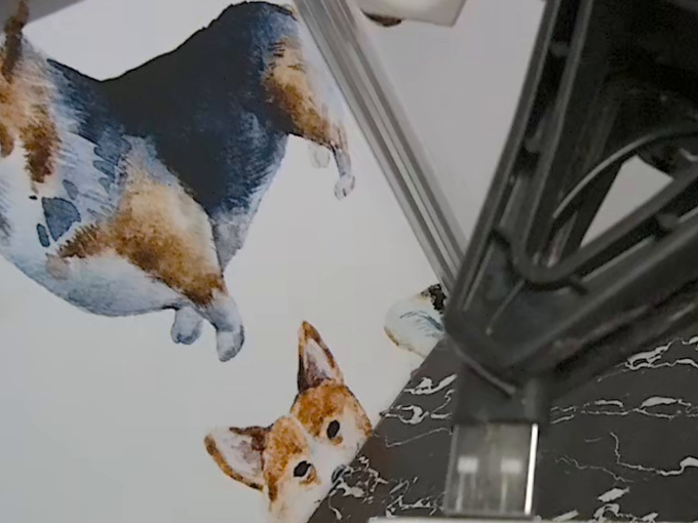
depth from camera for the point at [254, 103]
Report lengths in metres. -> 0.680 m.
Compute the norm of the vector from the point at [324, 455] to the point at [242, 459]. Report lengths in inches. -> 3.2 in.
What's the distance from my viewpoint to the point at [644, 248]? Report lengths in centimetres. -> 8.7 cm.
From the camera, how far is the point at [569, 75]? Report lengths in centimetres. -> 9.8 cm.
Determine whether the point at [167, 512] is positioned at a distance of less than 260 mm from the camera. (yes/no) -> No.
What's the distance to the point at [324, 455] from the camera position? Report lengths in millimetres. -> 662 mm.
